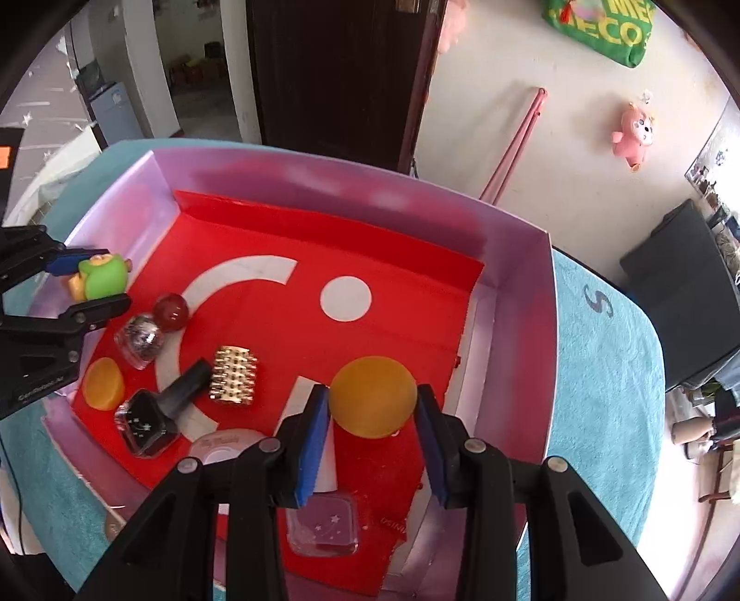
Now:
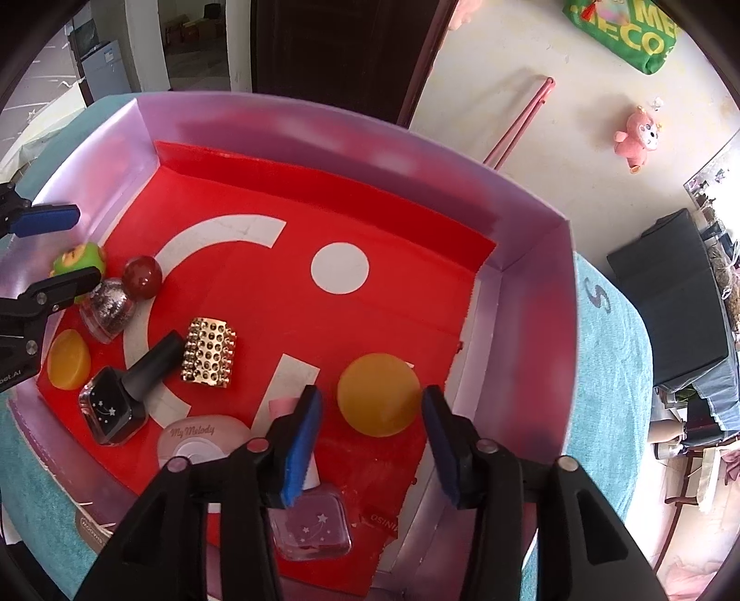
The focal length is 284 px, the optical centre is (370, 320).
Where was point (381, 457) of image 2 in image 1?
[389, 465]
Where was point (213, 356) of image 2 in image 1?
[237, 378]
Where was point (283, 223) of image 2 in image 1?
[295, 262]
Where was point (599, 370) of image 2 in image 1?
[603, 374]
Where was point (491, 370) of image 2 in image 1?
[490, 381]
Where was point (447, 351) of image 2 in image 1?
[446, 366]
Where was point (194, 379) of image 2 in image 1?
[221, 397]
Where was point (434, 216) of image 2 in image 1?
[425, 245]
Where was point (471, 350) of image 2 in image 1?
[471, 364]
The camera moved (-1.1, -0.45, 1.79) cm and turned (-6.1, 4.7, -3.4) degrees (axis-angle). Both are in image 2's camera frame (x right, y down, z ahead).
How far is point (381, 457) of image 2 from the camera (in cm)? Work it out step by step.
Match in image 1: (389, 465)
Lens distortion: too large to triangulate
Depth by eye ≈ 12.4 cm
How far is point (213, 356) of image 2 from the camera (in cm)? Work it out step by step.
Match in image 1: (237, 378)
Lens distortion: too large to triangulate
Depth by eye ≈ 10.9 cm
